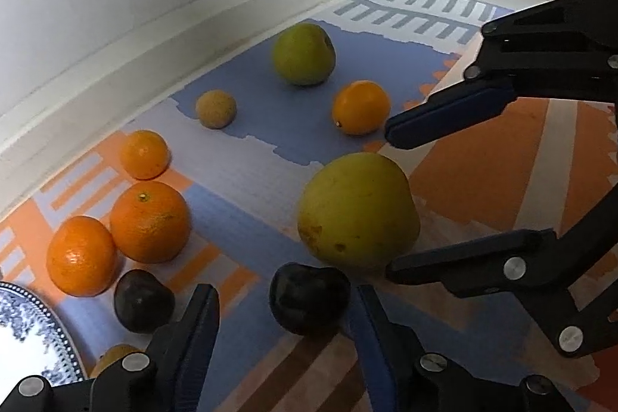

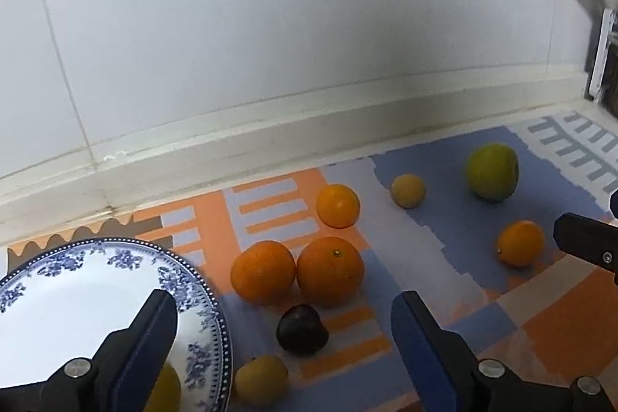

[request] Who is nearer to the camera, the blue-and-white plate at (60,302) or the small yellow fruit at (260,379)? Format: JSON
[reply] {"estimate": "small yellow fruit"}
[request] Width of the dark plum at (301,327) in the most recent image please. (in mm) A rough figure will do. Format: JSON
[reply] {"estimate_mm": 26}
